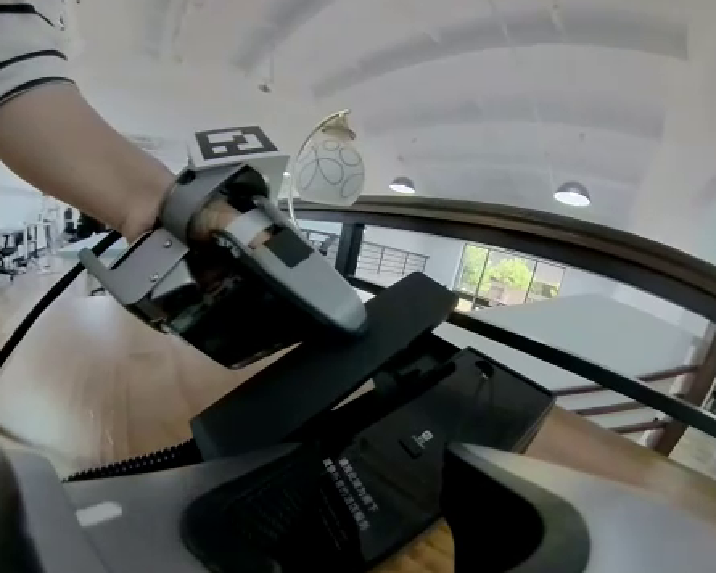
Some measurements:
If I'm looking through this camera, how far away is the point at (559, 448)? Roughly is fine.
About 19 centimeters.

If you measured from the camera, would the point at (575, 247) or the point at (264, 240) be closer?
The point at (264, 240).

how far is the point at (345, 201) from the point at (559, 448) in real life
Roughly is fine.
About 53 centimeters.

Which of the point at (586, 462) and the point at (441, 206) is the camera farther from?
The point at (441, 206).

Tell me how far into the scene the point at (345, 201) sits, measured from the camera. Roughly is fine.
About 49 centimeters.

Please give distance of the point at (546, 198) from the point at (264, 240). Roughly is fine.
About 658 centimeters.

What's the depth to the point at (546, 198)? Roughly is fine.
About 464 centimeters.

